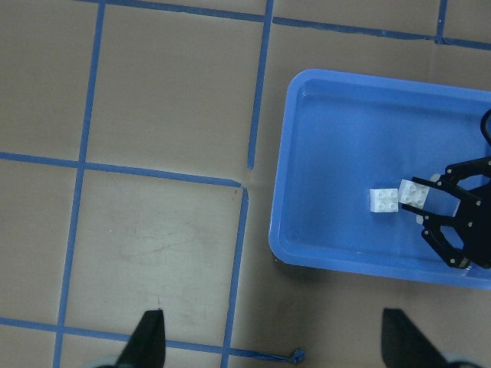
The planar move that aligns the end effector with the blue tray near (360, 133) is 147mm right and 91mm up.
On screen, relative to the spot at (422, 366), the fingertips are higher.
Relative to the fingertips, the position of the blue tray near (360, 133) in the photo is higher.
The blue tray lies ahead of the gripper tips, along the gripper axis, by 363mm.
